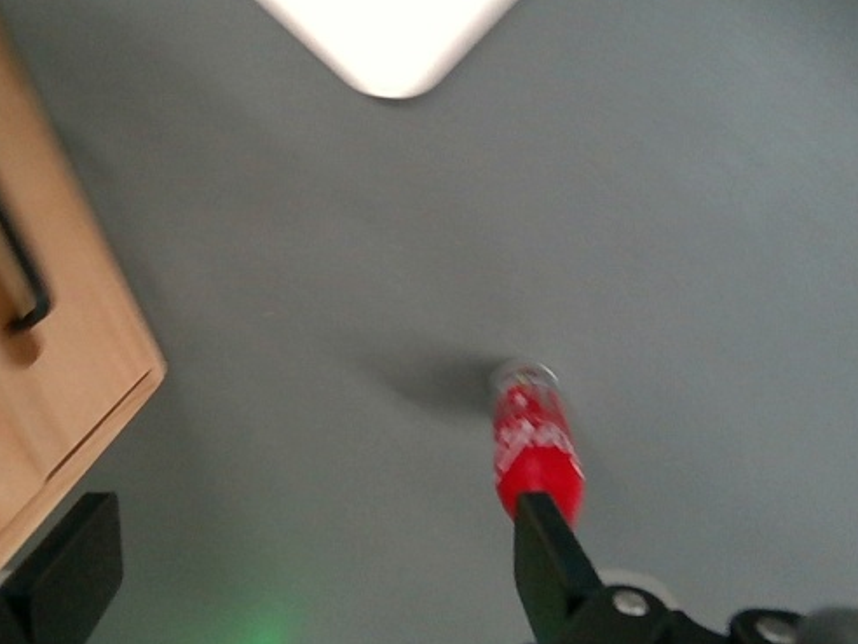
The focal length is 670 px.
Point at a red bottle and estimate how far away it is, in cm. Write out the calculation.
Pixel: (536, 456)
Edge pixels: (496, 444), (572, 444)
Size in the image = 572 - 496 = 76 px
Actual size ~ 4.7 cm
Depth = focal length * actual size / size in the image = 670 * 4.7 / 76 = 41.4 cm
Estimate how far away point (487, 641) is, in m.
0.604
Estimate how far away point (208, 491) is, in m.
0.593
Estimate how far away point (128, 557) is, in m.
0.635
